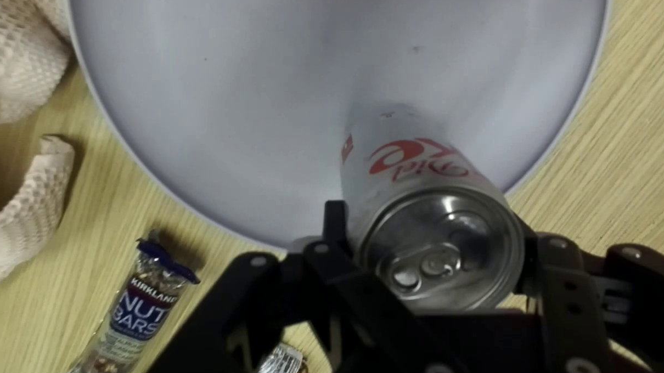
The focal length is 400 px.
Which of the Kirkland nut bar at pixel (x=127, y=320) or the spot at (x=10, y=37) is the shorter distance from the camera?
spot at (x=10, y=37)
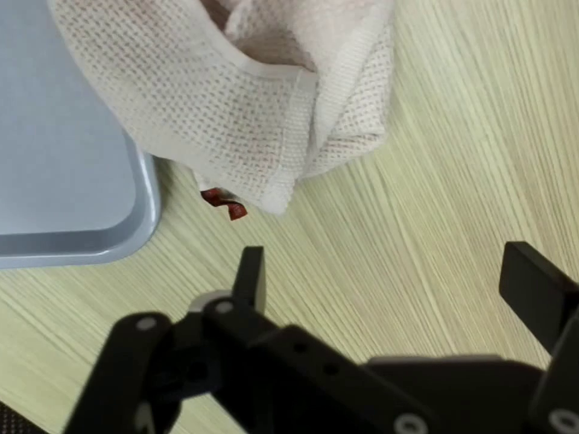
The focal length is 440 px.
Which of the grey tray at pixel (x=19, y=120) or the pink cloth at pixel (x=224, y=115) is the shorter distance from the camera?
pink cloth
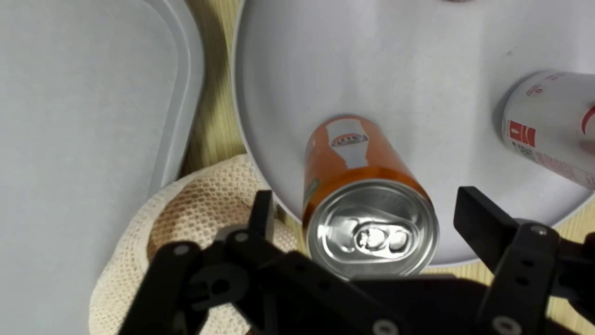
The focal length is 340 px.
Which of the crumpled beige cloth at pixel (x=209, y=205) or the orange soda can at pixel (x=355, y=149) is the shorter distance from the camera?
orange soda can
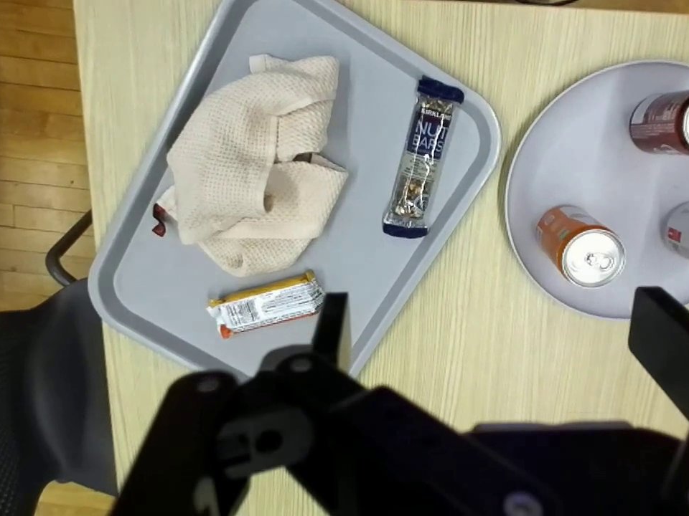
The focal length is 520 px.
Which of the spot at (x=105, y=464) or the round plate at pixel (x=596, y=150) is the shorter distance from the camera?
round plate at pixel (x=596, y=150)
